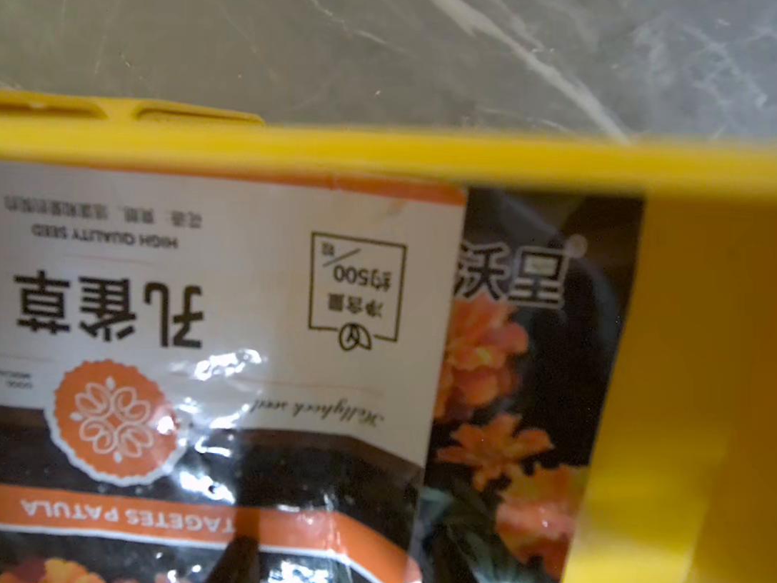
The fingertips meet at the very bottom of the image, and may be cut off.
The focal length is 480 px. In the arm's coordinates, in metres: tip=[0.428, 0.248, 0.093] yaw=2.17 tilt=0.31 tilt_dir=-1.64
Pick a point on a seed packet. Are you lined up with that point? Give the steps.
Seed packet: at (125, 366)
Going straight down, the gripper lands at: (333, 543)
Offset right in the image ≈ -0.041 m
Offset up in the image ≈ 0.035 m
Image right, in the arm's axes = (cos(yaw), sin(yaw)) = (cos(2.17), sin(2.17)) = (-0.564, 0.826)
Image up, in the arm's axes = (-sin(yaw), cos(yaw)) = (-0.826, -0.564)
Move = offset right × image right + offset up × image up = -0.041 × (-0.564, 0.826) + 0.035 × (-0.826, -0.564) = (-0.006, -0.054) m
Target = tip + move = (0.428, 0.248) + (-0.006, -0.054) = (0.422, 0.194) m
Length of the move = √((-0.006)² + (-0.054)²) = 0.054 m
Lined up (within 0.02 m)? 0.054 ≥ 0.02, so no
